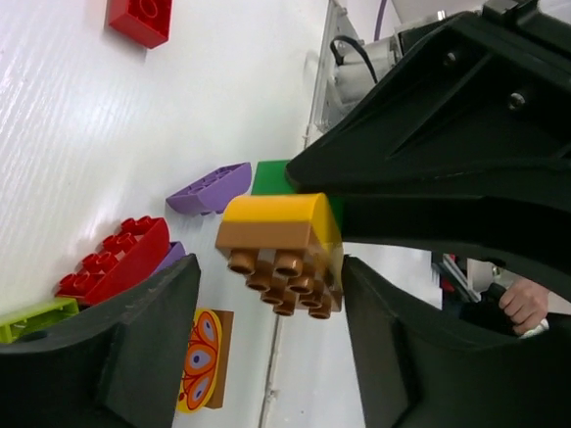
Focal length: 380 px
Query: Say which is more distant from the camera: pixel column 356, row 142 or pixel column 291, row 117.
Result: Pixel column 291, row 117.
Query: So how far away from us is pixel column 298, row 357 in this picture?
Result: Roughly 37.8 centimetres.
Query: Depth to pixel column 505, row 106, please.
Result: Roughly 13.0 centimetres.
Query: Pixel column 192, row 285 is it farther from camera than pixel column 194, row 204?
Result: No.
